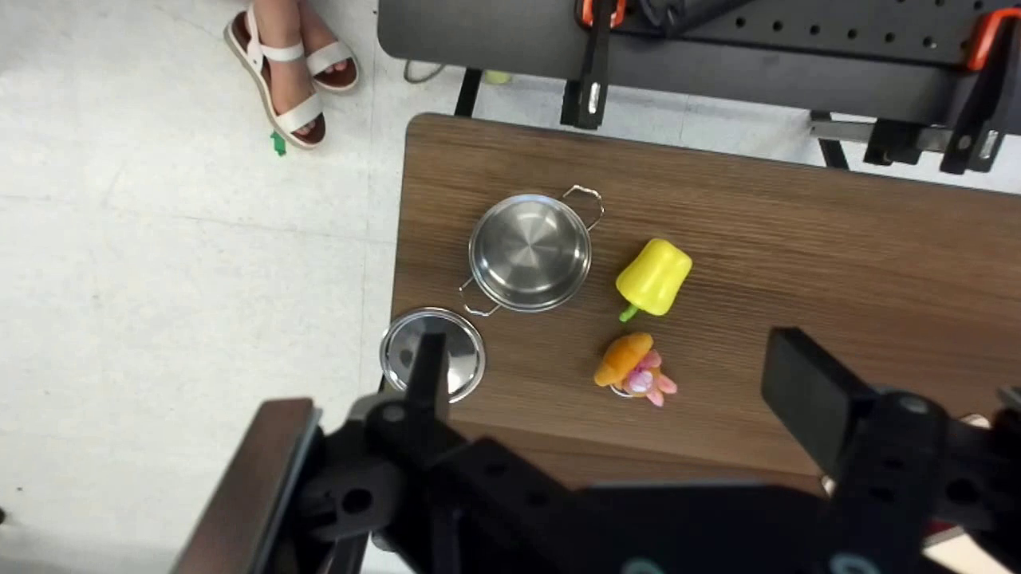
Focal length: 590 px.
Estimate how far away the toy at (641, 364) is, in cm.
52.3
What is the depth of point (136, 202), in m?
1.297
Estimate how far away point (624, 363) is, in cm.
51.6
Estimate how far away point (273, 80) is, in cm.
107.3
